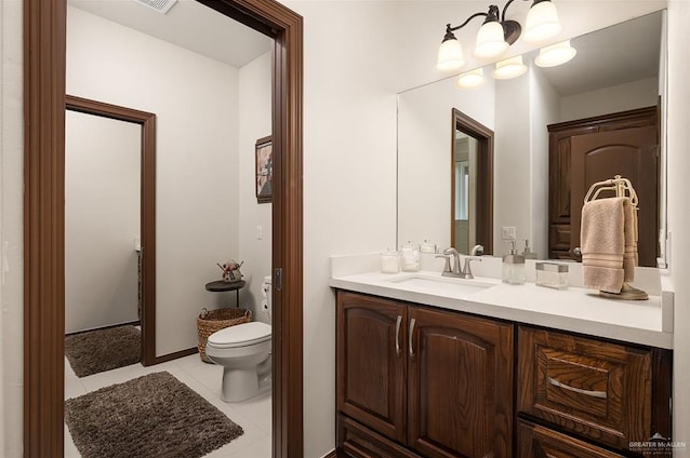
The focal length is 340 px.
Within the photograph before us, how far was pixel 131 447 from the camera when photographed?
1.73 metres

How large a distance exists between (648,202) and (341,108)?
134cm

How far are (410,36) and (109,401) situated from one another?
2.95m

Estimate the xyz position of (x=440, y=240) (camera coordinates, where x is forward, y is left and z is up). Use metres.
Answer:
(1.92, -0.54, -0.06)

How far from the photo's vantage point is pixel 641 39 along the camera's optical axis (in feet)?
4.34

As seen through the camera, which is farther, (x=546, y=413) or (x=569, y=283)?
(x=569, y=283)

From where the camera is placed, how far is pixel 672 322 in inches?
32.7

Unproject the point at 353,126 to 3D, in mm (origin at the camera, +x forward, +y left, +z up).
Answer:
(1761, -42, 534)

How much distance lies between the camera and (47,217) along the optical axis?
87 cm

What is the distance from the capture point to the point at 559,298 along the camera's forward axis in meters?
1.22

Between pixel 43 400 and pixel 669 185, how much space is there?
1870 millimetres

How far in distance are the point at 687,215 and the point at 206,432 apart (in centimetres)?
218

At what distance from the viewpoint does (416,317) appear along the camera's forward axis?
52.3 inches

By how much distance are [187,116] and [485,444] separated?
312 cm

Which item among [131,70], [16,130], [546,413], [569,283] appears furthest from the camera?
[131,70]

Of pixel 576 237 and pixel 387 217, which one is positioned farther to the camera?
pixel 387 217

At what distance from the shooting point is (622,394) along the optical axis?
2.97 ft

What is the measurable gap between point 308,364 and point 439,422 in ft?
1.96

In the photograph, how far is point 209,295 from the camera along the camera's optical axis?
315 cm

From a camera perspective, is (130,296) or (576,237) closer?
(576,237)

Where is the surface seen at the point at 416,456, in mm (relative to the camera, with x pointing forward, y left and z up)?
(1335, -285, -903)

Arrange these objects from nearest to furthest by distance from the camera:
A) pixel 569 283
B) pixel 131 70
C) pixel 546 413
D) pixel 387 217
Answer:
pixel 546 413
pixel 569 283
pixel 387 217
pixel 131 70

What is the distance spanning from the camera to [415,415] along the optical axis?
1.34 meters
